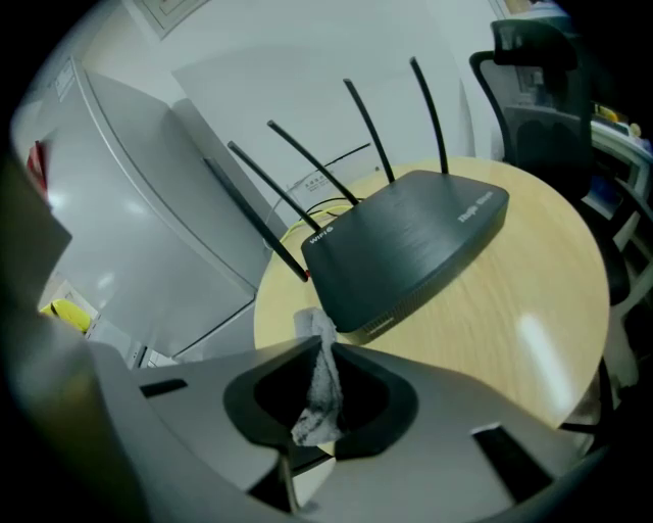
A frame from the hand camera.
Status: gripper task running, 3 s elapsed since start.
### Which one is more in the foreground, point (392, 198) or point (314, 284)?
point (314, 284)

### Check which of point (278, 257) and the router seen at (408, 251) is farther from the camera.
point (278, 257)

### camera distance: point (358, 256) less than point (231, 156)?
yes

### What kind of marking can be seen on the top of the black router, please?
White lettering

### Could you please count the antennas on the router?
Five antennas

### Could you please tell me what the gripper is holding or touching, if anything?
The gripper is holding a small grey-white cloth.

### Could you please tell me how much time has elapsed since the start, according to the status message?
3 s

### Depth-wise, point (346, 177) or point (364, 234): which comes first?
point (364, 234)

